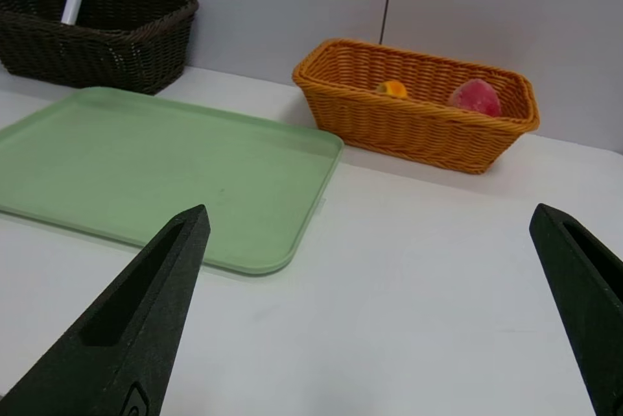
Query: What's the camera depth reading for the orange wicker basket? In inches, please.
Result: 19.5 inches
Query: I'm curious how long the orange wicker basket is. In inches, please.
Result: 10.6 inches
